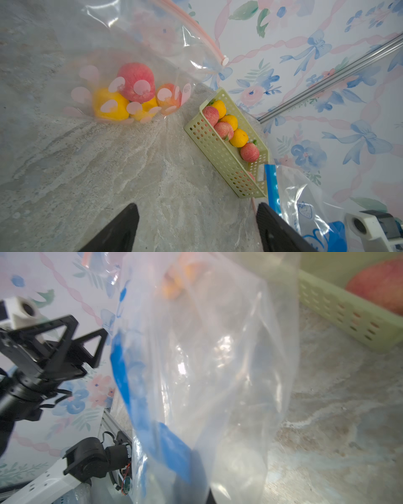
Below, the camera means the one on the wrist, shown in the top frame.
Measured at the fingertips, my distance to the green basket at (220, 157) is 292 mm.
